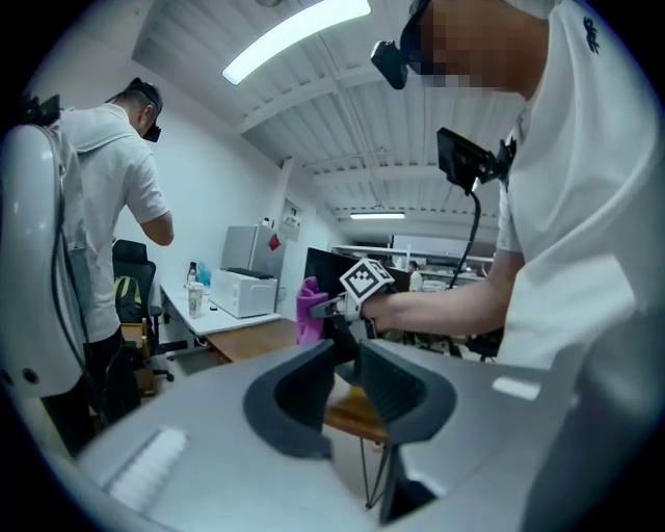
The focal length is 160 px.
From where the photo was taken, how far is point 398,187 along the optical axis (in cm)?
254.6

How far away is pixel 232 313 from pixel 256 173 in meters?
1.858

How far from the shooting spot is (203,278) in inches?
52.47

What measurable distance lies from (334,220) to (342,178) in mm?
1534

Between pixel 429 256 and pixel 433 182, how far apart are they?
1.391 m

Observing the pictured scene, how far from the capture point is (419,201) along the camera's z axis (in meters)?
2.820

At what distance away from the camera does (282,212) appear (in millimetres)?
2106

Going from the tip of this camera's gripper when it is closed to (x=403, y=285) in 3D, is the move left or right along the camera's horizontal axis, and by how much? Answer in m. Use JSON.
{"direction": "right", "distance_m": 0.317}

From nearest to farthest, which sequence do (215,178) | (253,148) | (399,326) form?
(399,326) → (215,178) → (253,148)

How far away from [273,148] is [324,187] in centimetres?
122.7

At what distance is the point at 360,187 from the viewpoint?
2769 mm

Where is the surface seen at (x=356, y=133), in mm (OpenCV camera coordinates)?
(238, -1527, 1508)

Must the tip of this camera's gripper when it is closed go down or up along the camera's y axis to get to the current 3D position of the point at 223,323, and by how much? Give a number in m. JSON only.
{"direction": "down", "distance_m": 0.268}

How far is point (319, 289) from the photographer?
418 millimetres

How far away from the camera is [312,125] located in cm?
150.8

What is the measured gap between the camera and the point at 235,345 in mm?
588

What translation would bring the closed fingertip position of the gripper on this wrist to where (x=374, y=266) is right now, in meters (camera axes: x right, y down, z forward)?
(0.068, -0.050, 0.197)

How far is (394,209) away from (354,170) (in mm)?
1559

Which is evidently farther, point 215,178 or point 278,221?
point 278,221

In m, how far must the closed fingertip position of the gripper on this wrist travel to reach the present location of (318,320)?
0.258

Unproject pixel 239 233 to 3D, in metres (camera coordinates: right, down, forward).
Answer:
(-1.016, -0.333, 1.487)

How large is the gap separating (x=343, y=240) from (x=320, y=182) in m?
2.095

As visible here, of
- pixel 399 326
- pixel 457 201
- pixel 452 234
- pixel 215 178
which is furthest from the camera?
pixel 452 234

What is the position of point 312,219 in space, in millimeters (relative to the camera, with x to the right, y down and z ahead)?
(-437, -822, 2779)

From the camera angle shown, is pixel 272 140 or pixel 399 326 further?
pixel 272 140

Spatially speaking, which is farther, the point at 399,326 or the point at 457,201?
the point at 457,201

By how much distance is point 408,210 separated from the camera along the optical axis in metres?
3.257
